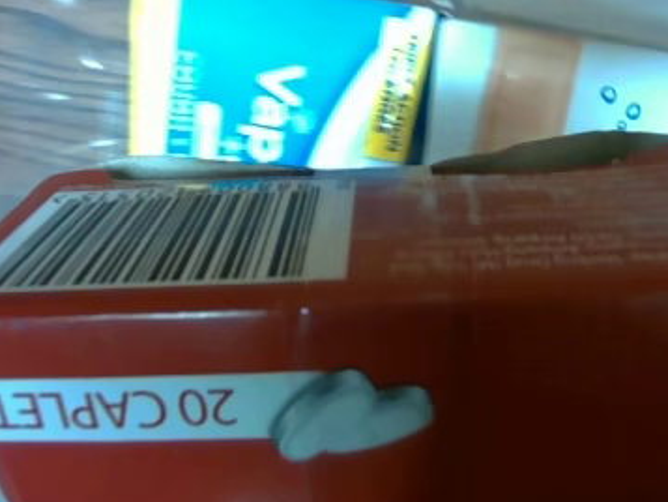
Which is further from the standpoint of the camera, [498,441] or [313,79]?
[313,79]

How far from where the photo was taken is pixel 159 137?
174 millimetres

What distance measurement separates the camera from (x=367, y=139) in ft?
0.502

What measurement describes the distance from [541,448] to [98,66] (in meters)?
0.209

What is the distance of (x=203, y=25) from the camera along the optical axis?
0.535 feet

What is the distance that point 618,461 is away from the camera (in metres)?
0.050

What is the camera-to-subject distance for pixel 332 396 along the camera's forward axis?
0.048m

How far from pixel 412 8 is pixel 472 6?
4.0cm

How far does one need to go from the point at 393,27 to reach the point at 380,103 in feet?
0.060

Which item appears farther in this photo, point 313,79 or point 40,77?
point 40,77

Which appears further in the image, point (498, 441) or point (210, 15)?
point (210, 15)

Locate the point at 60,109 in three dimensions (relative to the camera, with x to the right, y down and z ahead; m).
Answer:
(-0.097, -0.050, 0.225)

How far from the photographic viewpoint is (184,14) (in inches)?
6.47

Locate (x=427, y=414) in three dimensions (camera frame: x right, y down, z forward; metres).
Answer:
(0.008, 0.013, 0.048)

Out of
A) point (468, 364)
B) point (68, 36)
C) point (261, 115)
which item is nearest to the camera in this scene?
point (468, 364)

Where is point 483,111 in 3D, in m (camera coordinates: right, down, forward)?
(0.035, -0.033, 0.141)

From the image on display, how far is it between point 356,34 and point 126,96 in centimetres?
10.2

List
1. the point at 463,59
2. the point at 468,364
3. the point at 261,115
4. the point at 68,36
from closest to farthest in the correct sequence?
the point at 468,364 < the point at 463,59 < the point at 261,115 < the point at 68,36

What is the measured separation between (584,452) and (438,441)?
0.012 metres

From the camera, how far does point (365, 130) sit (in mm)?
153

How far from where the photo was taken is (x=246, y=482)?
0.174 ft

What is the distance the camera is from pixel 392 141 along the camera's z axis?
151 mm
